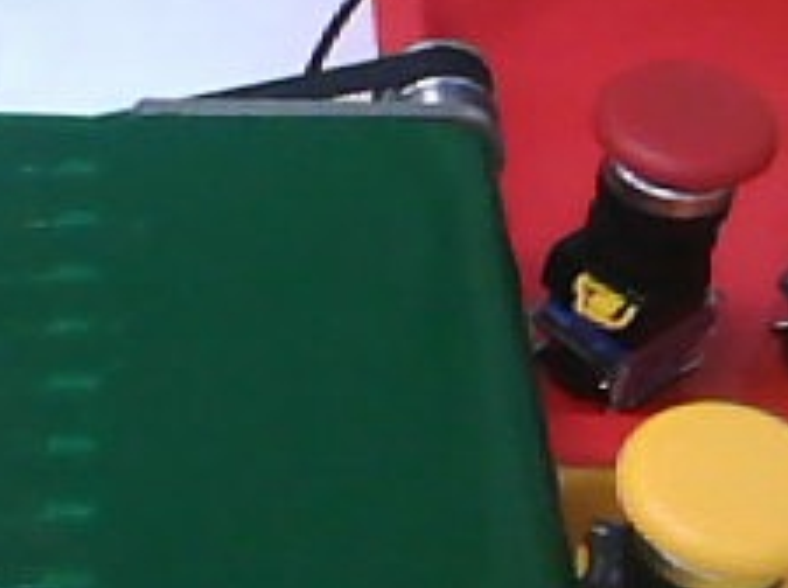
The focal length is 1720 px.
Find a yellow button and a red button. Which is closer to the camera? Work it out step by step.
Yellow button: at (726, 488), depth ≈ 29.6 cm
Red button: at (684, 127), depth ≈ 35.5 cm
Comparison: 29.6 < 35.5
Answer: yellow button
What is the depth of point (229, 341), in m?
0.325
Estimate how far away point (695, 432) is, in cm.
30.4
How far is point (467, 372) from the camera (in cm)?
32.1
